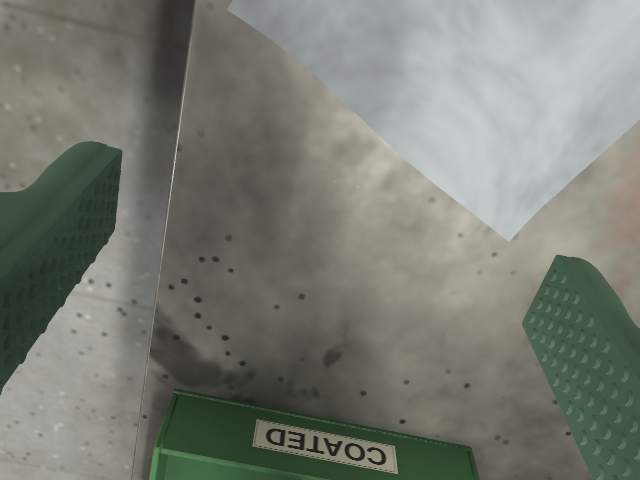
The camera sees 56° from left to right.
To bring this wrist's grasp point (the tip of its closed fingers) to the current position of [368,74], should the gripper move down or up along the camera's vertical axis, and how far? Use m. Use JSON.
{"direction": "up", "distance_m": 0.080}

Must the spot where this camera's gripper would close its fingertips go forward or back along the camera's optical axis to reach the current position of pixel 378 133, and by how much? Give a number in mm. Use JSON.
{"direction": "forward", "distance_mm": 155}

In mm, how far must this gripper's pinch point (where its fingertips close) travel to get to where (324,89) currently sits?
164

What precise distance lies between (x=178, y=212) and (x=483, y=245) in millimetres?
168

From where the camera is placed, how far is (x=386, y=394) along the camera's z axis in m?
0.382

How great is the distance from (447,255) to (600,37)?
131mm

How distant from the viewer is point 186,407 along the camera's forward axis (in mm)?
372

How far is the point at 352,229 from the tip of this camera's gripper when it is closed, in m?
0.182

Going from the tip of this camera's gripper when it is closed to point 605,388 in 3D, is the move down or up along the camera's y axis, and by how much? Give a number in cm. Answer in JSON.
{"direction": "down", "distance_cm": 2.8}

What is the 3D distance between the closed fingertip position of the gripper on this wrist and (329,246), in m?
0.187

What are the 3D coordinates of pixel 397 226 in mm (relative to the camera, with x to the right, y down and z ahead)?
(42, -7, 326)

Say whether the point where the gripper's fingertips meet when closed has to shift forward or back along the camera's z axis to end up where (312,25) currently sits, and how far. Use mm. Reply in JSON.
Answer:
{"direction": "forward", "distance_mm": 132}

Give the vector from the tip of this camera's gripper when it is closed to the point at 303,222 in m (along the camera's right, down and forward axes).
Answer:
(-0.013, -0.010, 0.180)

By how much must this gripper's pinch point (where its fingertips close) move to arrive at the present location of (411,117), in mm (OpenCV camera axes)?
(41, -61, 150)

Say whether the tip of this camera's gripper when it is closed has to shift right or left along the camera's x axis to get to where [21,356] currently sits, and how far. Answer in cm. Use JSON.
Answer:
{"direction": "left", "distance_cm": 5.4}

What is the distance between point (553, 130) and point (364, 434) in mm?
219

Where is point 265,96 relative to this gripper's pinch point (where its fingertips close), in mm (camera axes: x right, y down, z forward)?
(-31, -71, 149)

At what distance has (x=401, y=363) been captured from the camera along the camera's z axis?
37.0cm

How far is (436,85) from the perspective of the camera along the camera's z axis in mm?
289

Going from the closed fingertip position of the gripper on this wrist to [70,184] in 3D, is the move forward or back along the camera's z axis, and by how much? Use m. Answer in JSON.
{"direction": "back", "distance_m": 0.030}
